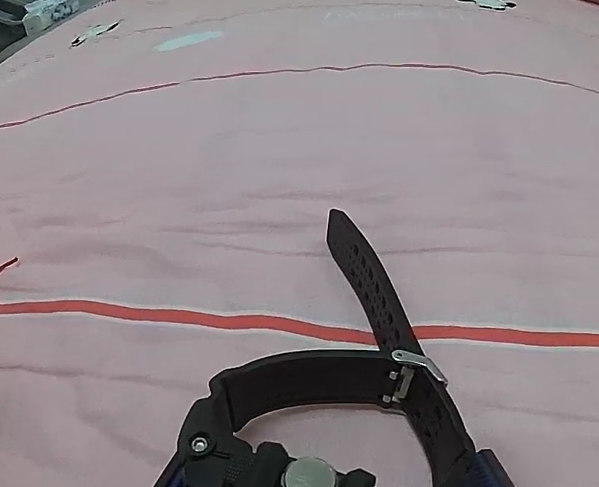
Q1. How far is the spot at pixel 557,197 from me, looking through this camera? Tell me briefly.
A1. The spot at pixel 557,197 sits about 7.3 inches away.

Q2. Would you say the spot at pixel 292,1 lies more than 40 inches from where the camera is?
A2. no

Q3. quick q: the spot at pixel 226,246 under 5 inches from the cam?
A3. no

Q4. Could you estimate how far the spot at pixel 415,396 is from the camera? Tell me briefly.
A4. It's 4.4 inches away.

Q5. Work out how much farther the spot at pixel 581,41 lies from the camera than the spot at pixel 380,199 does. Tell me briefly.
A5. My estimate is 8.5 inches.

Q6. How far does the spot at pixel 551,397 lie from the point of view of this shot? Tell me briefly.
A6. Depth: 4.4 inches.

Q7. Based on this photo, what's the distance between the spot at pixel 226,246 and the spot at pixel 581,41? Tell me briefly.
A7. About 19.0 inches apart.

